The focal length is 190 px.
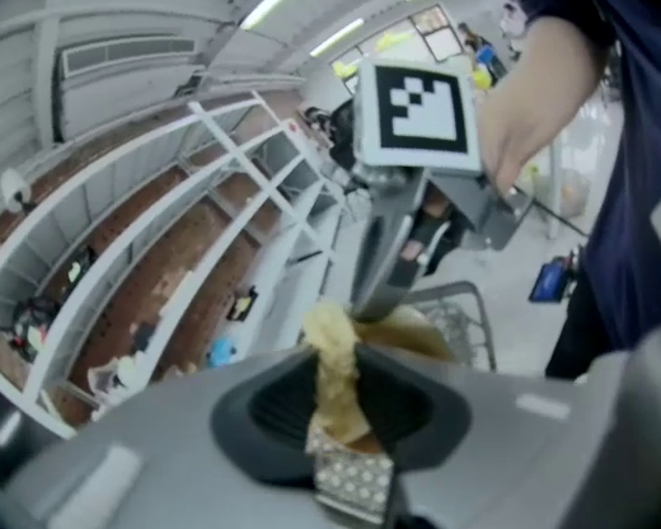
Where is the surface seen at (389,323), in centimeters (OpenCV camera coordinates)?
(5.0, 5.1, 15.7)

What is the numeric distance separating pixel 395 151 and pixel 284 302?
1804mm

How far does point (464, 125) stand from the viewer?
7.1cm

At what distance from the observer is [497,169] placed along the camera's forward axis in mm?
98

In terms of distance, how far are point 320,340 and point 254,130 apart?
2.921 metres

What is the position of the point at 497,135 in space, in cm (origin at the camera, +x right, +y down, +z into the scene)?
(11.2, -8.4, 8.6)

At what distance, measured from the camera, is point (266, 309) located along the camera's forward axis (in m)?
1.778

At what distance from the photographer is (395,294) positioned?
131mm

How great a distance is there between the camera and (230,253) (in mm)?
1698

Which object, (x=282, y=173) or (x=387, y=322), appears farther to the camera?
(x=282, y=173)

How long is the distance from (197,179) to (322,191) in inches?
62.24

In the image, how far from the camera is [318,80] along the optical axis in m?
3.603

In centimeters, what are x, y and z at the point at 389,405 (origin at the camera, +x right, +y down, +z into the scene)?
(2.8, 6.7, 7.9)

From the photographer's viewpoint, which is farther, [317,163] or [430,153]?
[317,163]

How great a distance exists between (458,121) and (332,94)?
18.562 feet

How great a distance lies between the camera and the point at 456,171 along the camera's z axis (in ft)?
0.261

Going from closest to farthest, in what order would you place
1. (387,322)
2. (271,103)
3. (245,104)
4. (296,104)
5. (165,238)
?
1. (387,322)
2. (165,238)
3. (245,104)
4. (271,103)
5. (296,104)

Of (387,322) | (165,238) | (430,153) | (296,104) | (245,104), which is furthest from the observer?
(296,104)

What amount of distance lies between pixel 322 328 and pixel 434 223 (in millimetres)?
95

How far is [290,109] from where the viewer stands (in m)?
3.323

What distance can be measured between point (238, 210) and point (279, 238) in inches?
23.16

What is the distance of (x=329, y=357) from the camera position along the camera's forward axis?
0.102 meters

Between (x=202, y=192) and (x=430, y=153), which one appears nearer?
(x=430, y=153)
